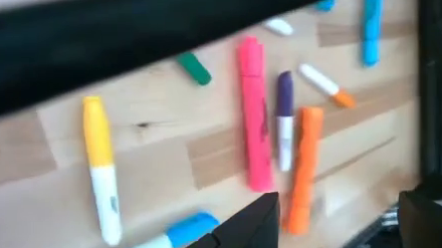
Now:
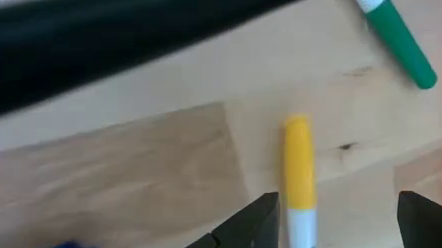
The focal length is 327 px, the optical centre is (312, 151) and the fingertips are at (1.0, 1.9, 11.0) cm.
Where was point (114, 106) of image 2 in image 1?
out of view
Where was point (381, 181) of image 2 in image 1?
[176, 152]
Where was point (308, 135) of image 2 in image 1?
[103, 109]
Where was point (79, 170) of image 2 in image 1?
out of view
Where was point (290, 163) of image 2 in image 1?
[90, 132]
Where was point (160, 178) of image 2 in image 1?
out of view
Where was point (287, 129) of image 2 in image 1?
[85, 105]
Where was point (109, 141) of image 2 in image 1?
out of view
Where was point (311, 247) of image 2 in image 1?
[111, 197]
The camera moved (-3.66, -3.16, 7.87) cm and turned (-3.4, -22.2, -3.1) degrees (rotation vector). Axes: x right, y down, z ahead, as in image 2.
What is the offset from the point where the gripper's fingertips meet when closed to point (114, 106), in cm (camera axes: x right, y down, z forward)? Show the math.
Same point in image 1: out of view, so can't triangulate
Depth ≈ 10.8 cm
Right of the camera = (x − centre x) × depth / focal length = (114 − 312) × 10.8 / 327 = -6.5 cm
Down from the camera = (y − centre y) × depth / focal length = (106 − 151) × 10.8 / 327 = -1.5 cm
From the fingertips = (right, down, depth) − fingertips = (-6.5, -1.5, 10.8) − (1.0, 1.9, 11.0) = (-7.5, -3.4, -0.2) cm
Between the fingers? no
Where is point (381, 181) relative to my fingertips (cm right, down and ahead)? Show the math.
Same point in image 1: (176, 152)
Lens distortion: small
With the camera's turn undone = (176, 152) rotated by (3.4, 22.2, 3.1) degrees = (310, 130)
Parallax in x = 310 − 381 = -71 px
Pixels from centre = 310 − 312 = -2 px
Depth = (focal length × move right − pixels from centre × move ahead) / parallax = (327 × (-3.66) − (-2) × 7.87) / (-71) = (-1196.82 − (-15.74)) / (-71) = -1181.08 / (-71) = 16.6 cm
Right of the camera = (x − centre x) × depth / focal length = (381 − 312) × 16.6 / 327 = 3.5 cm
Down from the camera = (y − centre y) × depth / focal length = (181 − 151) × 16.6 / 327 = 1.5 cm
From the fingertips = (right, down, depth) − fingertips = (3.5, 1.5, 16.6) − (1.0, 1.9, 11.0) = (2.5, -0.4, 5.6) cm
Between the fingers? no
